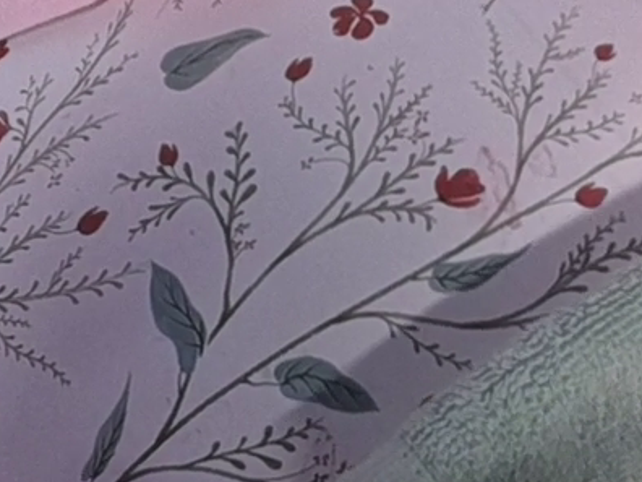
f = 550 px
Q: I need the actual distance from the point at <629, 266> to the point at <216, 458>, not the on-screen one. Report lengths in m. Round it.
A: roughly 0.10 m
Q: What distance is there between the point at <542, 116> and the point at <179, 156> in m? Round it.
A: roughly 0.09 m
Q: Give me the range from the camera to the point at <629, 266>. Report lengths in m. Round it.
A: roughly 0.11 m
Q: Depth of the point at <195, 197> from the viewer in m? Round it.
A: roughly 0.14 m
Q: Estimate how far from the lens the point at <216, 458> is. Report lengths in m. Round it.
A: roughly 0.12 m
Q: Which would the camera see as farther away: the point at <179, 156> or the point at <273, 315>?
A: the point at <179, 156>
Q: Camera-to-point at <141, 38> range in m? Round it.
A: roughly 0.16 m
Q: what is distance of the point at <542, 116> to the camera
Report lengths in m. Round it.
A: roughly 0.13 m
